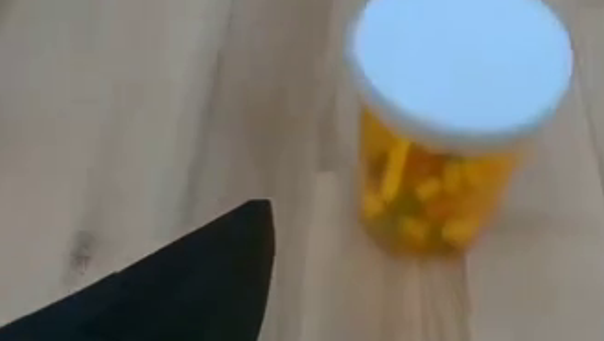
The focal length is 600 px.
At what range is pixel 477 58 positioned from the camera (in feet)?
0.38

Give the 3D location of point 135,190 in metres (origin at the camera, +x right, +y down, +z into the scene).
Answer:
(-0.046, 0.005, 0.180)

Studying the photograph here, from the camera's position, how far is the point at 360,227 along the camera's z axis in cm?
17.0

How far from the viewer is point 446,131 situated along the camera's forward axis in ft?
0.36

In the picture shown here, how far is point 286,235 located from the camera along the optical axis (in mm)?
170

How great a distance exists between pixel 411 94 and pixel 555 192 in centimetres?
8.5

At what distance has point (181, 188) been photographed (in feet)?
0.59

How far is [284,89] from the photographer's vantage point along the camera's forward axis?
0.645 ft

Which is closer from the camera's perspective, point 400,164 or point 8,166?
point 400,164

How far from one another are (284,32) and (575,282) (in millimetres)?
125

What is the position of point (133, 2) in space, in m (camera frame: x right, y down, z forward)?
(-0.059, -0.060, 0.219)

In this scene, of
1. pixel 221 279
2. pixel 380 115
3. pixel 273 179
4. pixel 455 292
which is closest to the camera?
pixel 221 279

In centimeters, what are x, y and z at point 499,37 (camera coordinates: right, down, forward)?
(4.1, -2.7, 11.7)

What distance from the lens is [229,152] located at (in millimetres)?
185

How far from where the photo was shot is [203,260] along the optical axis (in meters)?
0.08

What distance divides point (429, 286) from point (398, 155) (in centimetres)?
5.0

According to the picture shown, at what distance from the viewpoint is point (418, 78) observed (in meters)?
0.11

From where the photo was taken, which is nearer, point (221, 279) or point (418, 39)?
point (221, 279)

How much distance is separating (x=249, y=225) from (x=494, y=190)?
0.221 feet

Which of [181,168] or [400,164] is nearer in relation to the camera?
[400,164]

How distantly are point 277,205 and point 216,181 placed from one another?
2.0 cm

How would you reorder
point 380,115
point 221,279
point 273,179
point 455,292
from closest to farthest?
1. point 221,279
2. point 380,115
3. point 455,292
4. point 273,179

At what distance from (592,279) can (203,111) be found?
12.6cm
